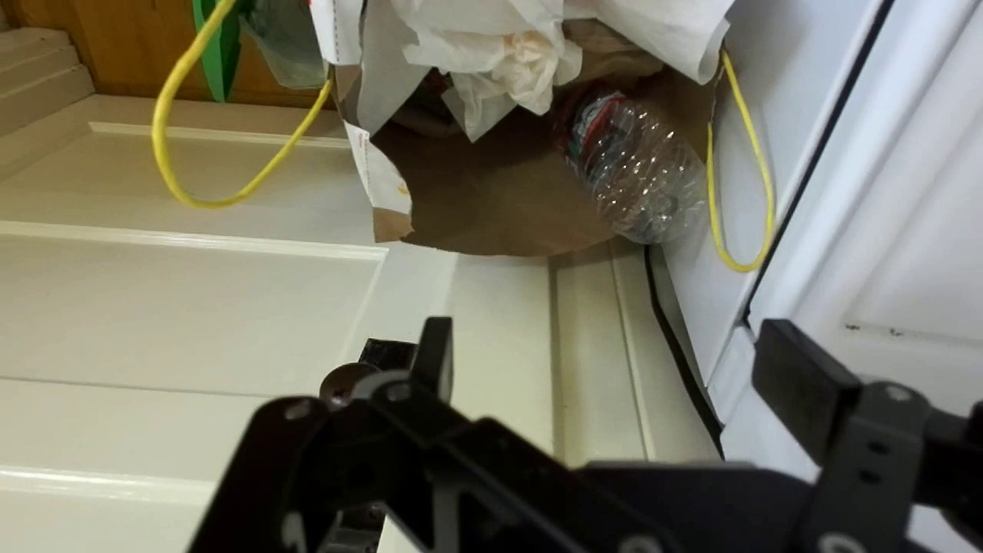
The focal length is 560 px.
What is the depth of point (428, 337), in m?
0.14
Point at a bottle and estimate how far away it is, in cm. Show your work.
Location: (636, 163)
Opposite edges: (571, 94), (685, 228)
Size in pixels = sqrt((685 - 571)**2 + (228 - 94)**2) = 176 px
True size ~ 13.3 cm
Distance from the camera = focal length * true size / size in pixels = 560 * 13.3 / 176 = 42.3 cm
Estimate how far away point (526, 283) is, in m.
0.50
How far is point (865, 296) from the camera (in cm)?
24.2
